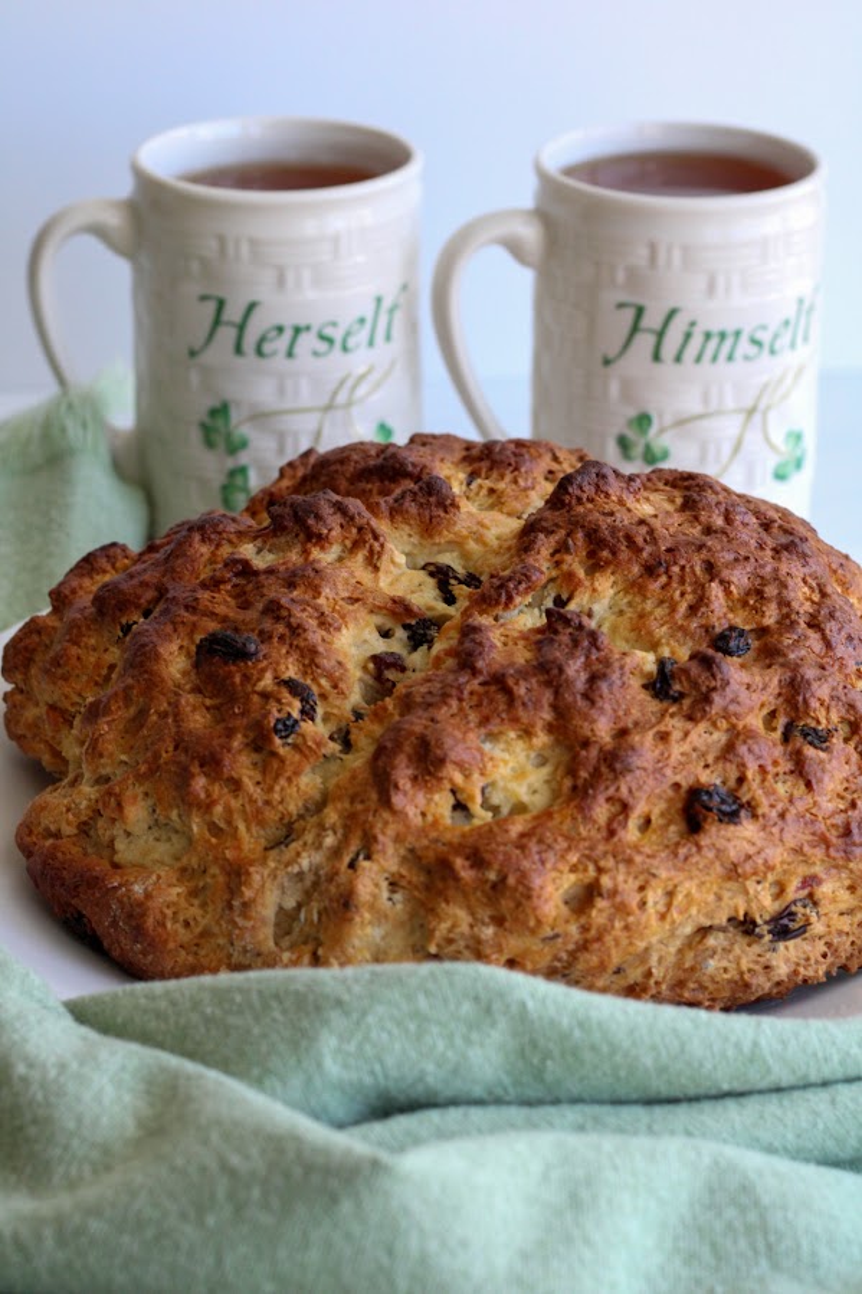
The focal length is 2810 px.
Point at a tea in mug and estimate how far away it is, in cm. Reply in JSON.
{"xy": [679, 173], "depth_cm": 80.2}
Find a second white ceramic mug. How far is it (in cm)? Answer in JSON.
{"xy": [255, 302], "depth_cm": 75.8}
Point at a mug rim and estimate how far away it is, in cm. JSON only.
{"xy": [269, 134], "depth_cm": 80.8}
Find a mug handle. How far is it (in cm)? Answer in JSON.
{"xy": [42, 290], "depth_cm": 82.1}
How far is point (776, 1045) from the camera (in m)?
0.529
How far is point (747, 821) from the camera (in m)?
0.550
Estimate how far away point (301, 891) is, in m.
0.551
